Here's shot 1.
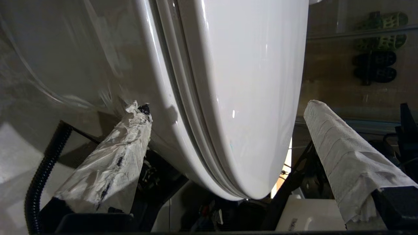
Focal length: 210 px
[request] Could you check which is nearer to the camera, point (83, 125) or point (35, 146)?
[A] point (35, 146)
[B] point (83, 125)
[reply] [A]
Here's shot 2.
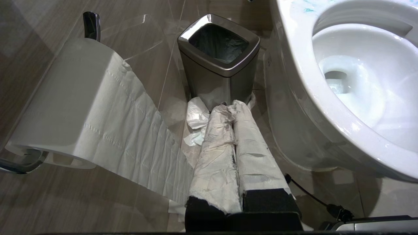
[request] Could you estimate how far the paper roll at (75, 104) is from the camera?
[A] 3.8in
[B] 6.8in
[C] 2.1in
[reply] [B]
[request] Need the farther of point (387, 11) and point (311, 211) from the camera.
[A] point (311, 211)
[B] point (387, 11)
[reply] [A]
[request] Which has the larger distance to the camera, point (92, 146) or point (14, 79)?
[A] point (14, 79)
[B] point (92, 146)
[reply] [A]
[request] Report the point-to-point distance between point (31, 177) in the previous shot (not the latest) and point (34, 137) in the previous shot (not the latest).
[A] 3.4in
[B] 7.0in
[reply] [A]
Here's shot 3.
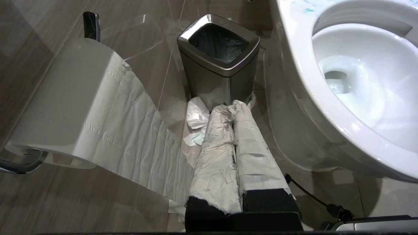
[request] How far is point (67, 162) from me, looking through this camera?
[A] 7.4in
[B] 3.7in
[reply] [A]
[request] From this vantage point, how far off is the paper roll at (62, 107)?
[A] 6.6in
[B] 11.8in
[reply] [A]
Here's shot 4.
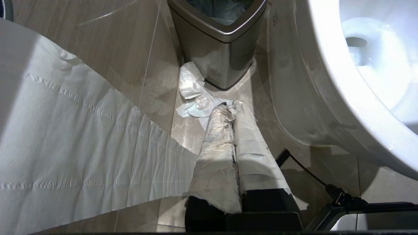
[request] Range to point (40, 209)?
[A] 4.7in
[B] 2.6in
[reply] [A]
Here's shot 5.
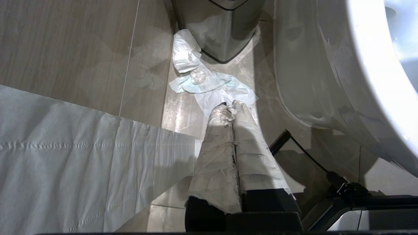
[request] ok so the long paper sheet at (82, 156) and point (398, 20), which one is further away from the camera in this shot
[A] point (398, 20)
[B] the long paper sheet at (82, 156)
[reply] [A]
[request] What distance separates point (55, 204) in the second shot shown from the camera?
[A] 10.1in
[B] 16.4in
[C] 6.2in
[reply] [A]
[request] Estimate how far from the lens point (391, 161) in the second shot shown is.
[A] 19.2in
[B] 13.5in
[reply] [B]
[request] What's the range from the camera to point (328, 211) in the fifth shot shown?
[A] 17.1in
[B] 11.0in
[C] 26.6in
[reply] [A]
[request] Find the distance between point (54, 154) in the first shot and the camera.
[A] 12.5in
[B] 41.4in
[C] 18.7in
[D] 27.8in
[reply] [C]
